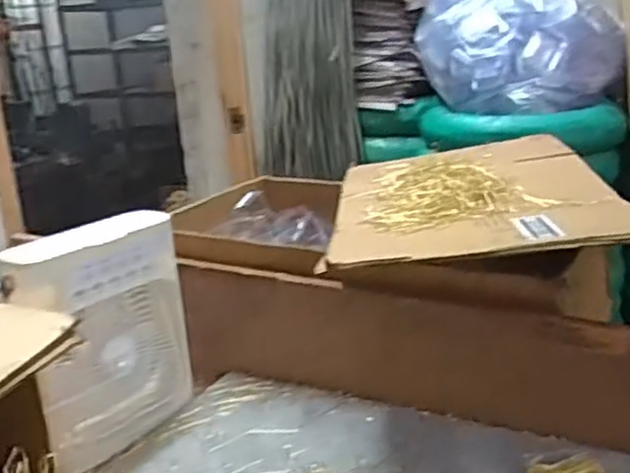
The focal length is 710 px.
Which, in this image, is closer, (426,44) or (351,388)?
(351,388)

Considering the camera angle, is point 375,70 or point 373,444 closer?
point 373,444

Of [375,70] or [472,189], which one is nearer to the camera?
[472,189]

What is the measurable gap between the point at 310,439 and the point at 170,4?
1.365 m

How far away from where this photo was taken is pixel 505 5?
5.031 feet

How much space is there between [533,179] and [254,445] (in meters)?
0.538

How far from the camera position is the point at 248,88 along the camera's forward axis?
69.43 inches

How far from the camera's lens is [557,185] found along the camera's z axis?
0.961 metres

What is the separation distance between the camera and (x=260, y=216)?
3.904 feet

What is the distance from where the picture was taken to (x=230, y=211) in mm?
1207

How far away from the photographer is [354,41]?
5.958ft

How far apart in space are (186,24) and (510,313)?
4.375ft

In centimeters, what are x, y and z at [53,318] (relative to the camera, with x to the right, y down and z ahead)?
(-23.9, 7.5, 68.0)

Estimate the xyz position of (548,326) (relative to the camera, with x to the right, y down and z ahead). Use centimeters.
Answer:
(26.0, 10.1, 77.4)

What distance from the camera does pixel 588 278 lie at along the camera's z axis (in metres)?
0.989

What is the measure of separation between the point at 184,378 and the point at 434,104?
1.084 meters

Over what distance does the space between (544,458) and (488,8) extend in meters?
1.123

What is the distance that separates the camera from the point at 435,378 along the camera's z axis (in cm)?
85.5

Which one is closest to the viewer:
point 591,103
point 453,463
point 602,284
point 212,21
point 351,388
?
point 453,463

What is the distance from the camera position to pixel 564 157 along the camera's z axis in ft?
3.429

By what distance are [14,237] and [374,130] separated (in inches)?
39.10

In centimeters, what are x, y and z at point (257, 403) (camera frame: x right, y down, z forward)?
(-7.2, 21.2, 92.4)

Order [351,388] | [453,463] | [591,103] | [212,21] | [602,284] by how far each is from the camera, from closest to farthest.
[453,463], [351,388], [602,284], [591,103], [212,21]
